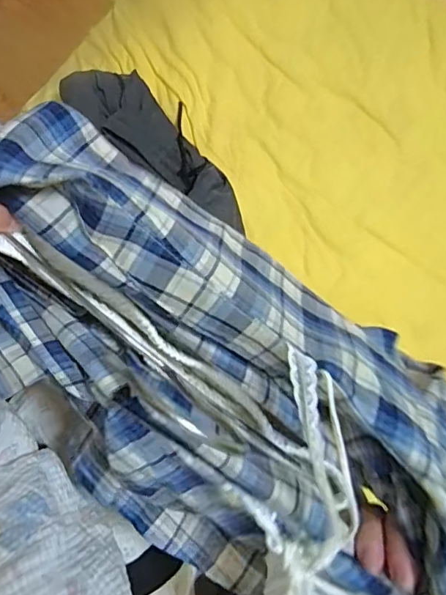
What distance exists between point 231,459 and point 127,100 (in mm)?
828

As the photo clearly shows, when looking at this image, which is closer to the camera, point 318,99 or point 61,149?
point 61,149

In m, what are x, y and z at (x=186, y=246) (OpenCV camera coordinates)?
(-0.019, -0.027, 0.250)

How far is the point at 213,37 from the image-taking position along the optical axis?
0.94 metres

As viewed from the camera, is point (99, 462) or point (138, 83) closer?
point (99, 462)

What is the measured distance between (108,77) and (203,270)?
0.80 meters

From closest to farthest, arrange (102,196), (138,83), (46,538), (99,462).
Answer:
(102,196)
(46,538)
(99,462)
(138,83)

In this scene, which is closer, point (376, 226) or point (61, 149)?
point (61, 149)

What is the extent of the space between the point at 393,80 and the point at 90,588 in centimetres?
100.4

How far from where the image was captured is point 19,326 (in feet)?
0.86

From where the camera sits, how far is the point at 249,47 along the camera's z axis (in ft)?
3.13

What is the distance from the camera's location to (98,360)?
26.2cm

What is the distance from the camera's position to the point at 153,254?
245 mm

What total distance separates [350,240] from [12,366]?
76.9 cm

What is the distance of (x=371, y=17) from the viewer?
99.4cm

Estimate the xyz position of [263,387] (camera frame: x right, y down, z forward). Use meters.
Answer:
(0.021, 0.048, 0.294)

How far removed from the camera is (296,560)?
0.27 metres

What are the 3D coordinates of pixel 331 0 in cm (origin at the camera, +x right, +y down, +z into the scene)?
(23.0, -63.0, 98.7)

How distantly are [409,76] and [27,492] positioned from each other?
1.01 meters

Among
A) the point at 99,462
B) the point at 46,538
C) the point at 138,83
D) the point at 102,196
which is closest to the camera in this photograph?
the point at 102,196

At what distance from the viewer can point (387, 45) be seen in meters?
0.99

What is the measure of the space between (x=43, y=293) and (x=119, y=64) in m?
0.84

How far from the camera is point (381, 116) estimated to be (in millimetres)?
963
